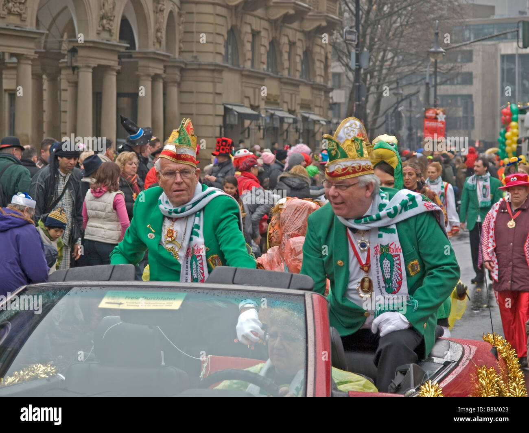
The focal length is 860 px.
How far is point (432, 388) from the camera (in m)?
3.576
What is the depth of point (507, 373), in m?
4.195
